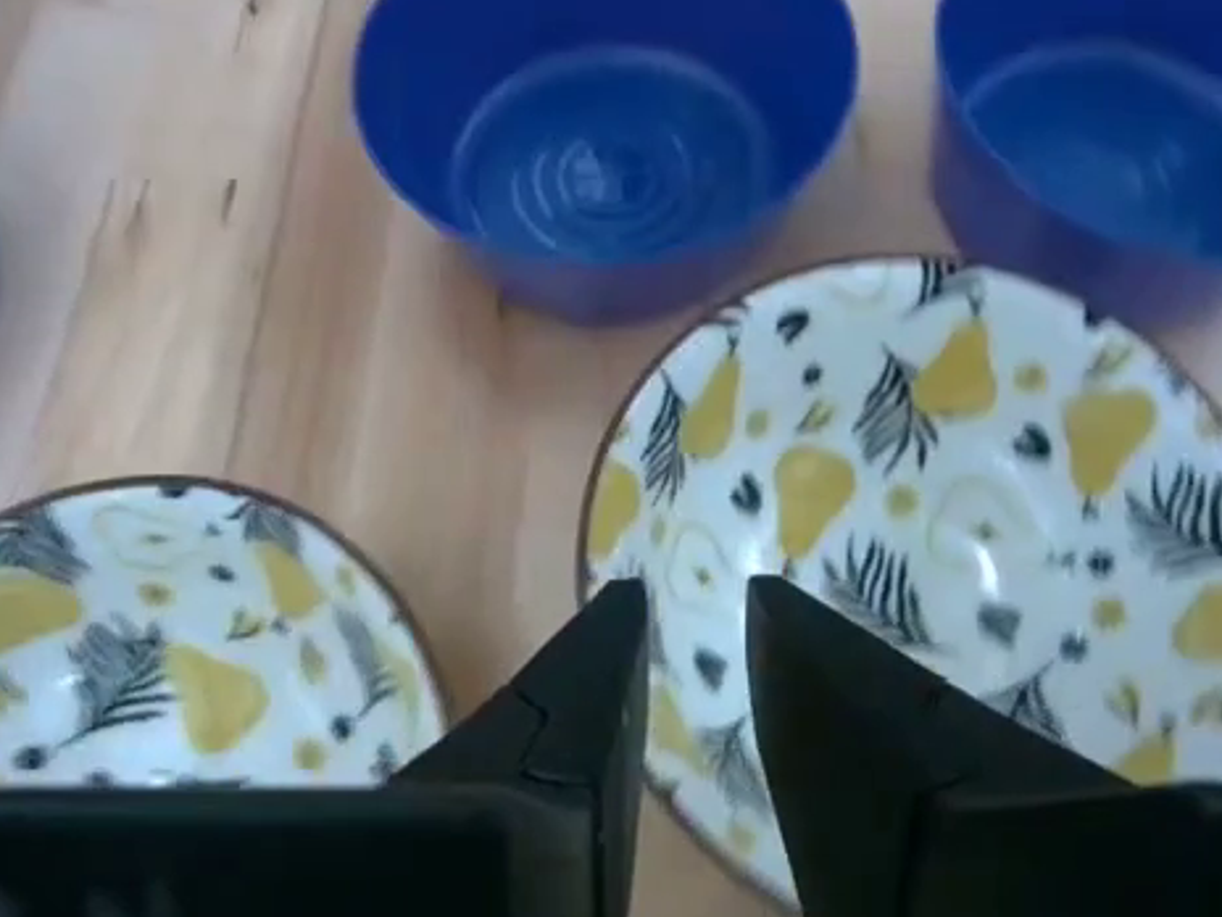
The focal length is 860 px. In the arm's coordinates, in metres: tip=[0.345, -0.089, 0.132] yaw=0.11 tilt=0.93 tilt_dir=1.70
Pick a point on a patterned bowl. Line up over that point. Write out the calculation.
Patterned bowl: pixel (952, 517)
Going straight down, the gripper lands at: (687, 739)
Error right in the picture ≈ 0.062 m
Error up in the picture ≈ 0.053 m
Picture right, in the arm's axes = (cos(yaw), sin(yaw)) = (cos(0.11), sin(0.11)) = (0.994, 0.110)
Picture up, in the arm's axes = (-sin(yaw), cos(yaw)) = (-0.110, 0.994)
Move = error right · picture right + error up · picture up = 0.062 · (0.994, 0.110) + 0.053 · (-0.110, 0.994) = (0.056, 0.060) m
New position = tip + move = (0.345, -0.089) + (0.056, 0.060) = (0.401, -0.029) m
Length of the move = √(0.056² + 0.060²) = 0.082 m
Already lined up (within 0.02 m)? 0.082 ≥ 0.02, so no
